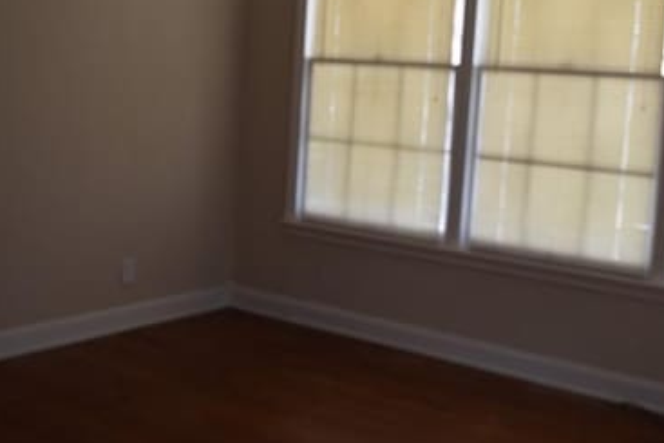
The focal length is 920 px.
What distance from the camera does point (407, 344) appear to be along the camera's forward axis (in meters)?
4.79

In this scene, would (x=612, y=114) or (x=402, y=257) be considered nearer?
(x=612, y=114)

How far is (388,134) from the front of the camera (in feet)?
15.7

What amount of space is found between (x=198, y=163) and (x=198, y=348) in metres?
1.07

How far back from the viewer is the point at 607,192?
160 inches

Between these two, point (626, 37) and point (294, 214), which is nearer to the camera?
point (626, 37)

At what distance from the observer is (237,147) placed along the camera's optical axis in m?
5.37

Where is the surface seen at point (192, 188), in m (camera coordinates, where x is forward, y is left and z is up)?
(5.16, 0.77, 0.18)

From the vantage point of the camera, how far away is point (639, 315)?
4.04 m

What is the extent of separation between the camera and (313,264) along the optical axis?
16.8 ft

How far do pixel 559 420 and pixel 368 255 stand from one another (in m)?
1.44

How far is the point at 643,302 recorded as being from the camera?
13.2 feet

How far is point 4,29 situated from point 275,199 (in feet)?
5.73

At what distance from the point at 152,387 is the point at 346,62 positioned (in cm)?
194

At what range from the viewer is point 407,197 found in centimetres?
473

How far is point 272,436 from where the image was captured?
11.9 feet

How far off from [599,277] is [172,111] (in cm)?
237

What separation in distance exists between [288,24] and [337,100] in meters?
0.53

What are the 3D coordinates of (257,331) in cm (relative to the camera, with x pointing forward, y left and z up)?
(501, 39, -59)

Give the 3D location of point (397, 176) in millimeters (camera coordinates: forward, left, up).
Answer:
(4764, -337, 234)

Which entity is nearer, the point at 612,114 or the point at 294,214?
the point at 612,114
